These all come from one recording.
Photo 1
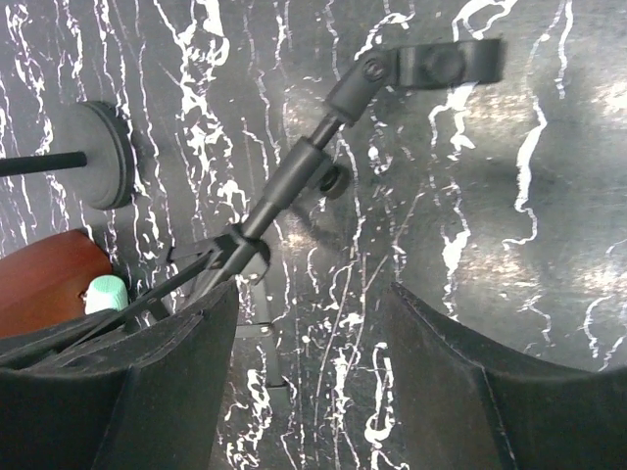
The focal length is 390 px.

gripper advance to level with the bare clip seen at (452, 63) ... 4.4 inches
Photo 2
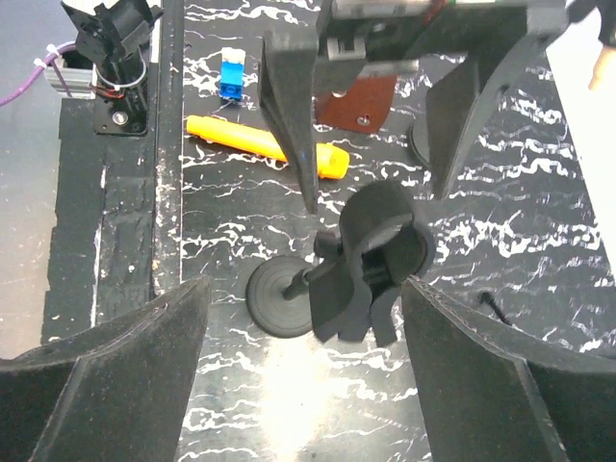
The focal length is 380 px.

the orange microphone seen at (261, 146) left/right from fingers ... left 2.6 inches
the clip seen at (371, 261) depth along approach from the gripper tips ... 1.9 inches
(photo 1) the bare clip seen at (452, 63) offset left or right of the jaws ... right 2.8 inches
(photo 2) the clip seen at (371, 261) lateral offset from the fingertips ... right 1.5 inches
